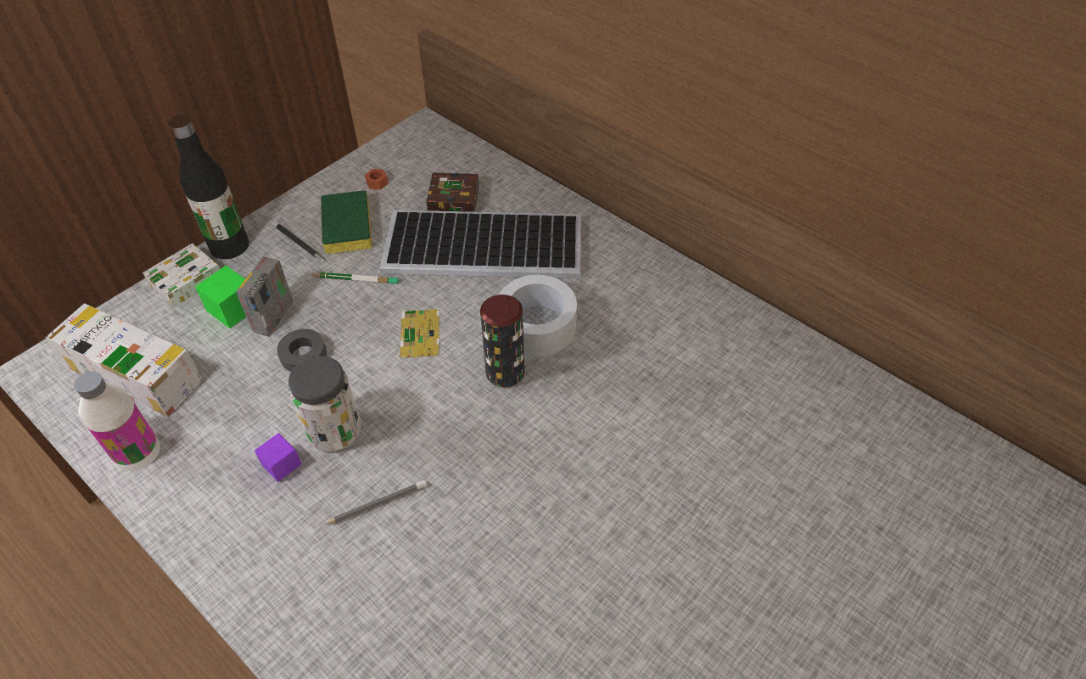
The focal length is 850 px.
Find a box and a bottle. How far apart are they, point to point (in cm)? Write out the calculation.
Box: at (453, 192), depth ≈ 135.0 cm
Bottle: at (208, 193), depth ≈ 119.7 cm
Offset across the image ≈ 33.2 cm
Depth offset = 135.0 − 119.7 = 15.3 cm
Total distance = √(offset across the image² + depth offset²) = √(33.2² + 15.3²) = 36.6 cm
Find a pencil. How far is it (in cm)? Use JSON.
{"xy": [356, 277], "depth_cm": 125.7}
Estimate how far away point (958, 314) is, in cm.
103.6
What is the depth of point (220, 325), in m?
1.209
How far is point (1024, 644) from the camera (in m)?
0.915
